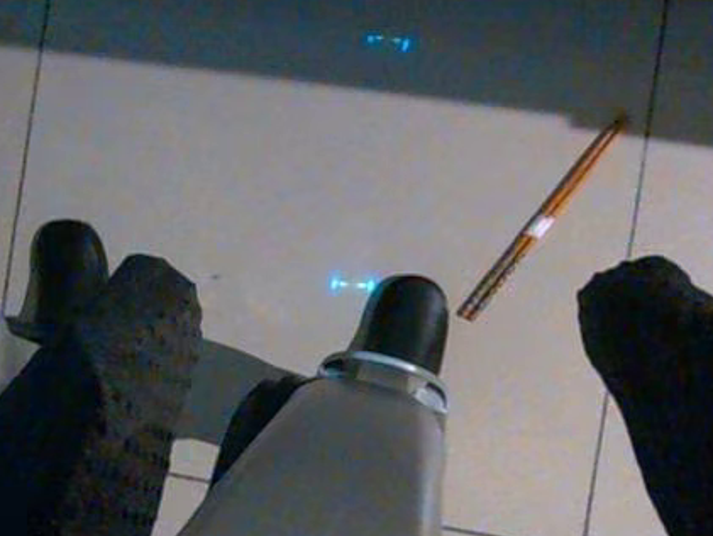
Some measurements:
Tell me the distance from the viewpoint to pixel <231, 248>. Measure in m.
Approx. 0.632 m
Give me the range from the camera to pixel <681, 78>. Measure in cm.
Approx. 57.7 cm
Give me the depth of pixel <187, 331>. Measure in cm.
Approx. 9.8 cm
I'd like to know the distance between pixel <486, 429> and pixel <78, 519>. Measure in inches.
Approx. 22.4 in
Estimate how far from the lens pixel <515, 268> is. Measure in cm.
Approx. 60.0 cm
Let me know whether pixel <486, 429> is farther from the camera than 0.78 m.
No
